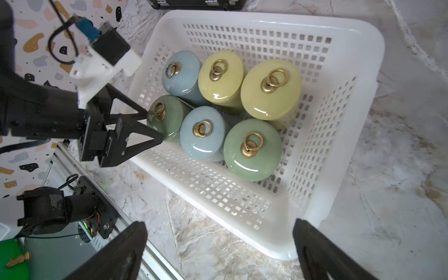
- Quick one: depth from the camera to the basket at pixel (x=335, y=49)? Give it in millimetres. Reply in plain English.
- 199 millimetres or so.
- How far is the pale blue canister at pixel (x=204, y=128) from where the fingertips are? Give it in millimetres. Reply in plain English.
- Distance is 157 millimetres.
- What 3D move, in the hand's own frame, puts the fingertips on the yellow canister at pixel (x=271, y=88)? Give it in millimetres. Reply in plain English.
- About 63 millimetres to the right, 53 millimetres up and 146 millimetres forward.
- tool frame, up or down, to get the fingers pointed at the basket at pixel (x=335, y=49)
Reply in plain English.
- In the gripper's own frame, the vertical direction toward the basket at pixel (x=335, y=49) is up.
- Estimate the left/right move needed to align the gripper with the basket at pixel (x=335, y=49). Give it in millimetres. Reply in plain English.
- Approximately 144 millimetres to the right.
